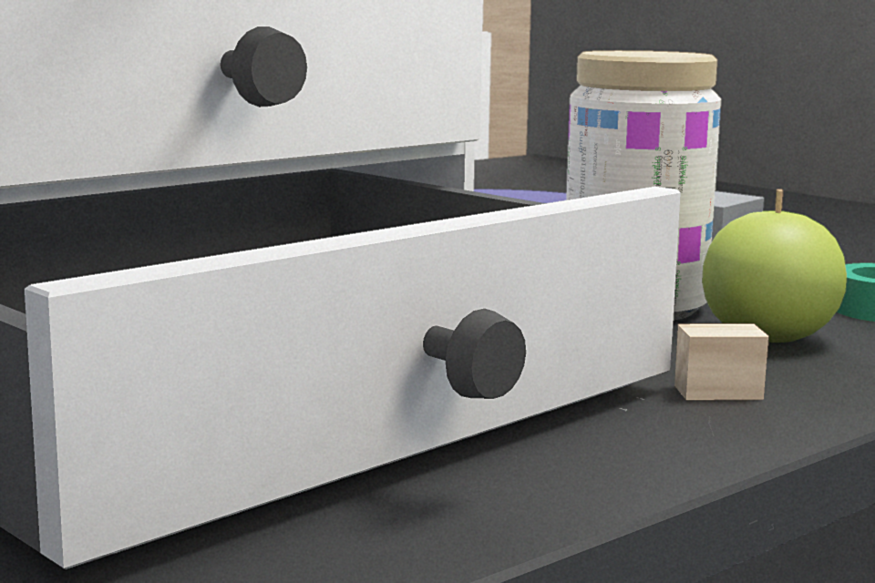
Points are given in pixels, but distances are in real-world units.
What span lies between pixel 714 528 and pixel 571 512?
50mm

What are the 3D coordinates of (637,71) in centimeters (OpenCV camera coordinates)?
(9.0, -9.9, 57.1)

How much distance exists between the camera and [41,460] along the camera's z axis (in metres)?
0.319

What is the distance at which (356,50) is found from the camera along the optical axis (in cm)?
49.3

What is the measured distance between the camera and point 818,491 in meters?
0.435

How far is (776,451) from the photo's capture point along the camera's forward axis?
1.423ft

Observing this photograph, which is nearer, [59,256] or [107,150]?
[107,150]

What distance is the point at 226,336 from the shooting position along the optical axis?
34.2cm

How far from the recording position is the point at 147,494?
33.3 centimetres

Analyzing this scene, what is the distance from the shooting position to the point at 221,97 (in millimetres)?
453

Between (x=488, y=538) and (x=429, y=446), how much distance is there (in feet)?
0.174

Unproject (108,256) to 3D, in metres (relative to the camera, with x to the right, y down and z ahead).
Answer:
(-0.138, -0.015, 0.533)

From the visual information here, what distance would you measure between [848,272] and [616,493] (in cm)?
28.4

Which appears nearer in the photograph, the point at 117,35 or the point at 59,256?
the point at 117,35

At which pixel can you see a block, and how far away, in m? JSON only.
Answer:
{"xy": [721, 362], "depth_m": 0.485}

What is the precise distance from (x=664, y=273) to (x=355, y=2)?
158 millimetres

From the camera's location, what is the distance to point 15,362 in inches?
12.82

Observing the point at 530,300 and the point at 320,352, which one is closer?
the point at 320,352
